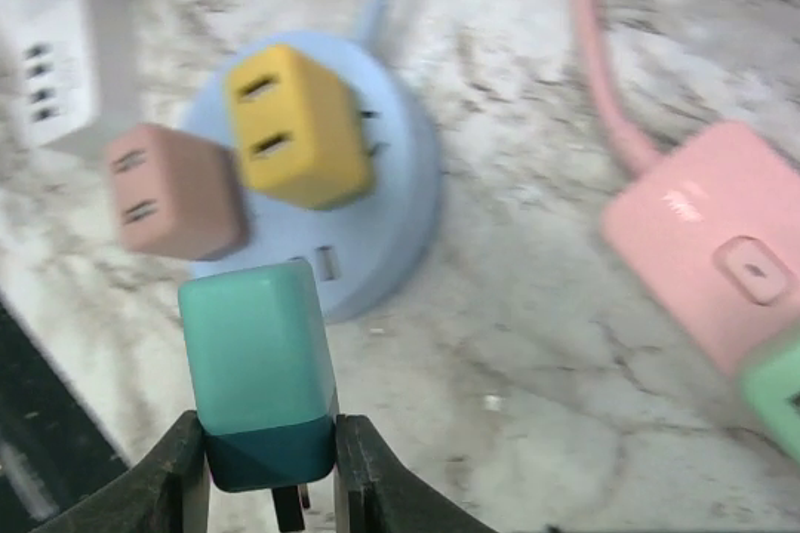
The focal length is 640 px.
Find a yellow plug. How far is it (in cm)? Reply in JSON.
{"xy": [304, 162], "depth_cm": 18.2}
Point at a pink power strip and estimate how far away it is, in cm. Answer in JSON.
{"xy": [744, 252], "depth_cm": 16.5}
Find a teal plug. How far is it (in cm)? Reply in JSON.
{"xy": [257, 341], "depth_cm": 12.8}
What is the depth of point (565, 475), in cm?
21.8
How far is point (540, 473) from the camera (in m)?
0.222
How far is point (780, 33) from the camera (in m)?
0.183
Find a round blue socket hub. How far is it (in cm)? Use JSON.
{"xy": [360, 240], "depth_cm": 22.3}
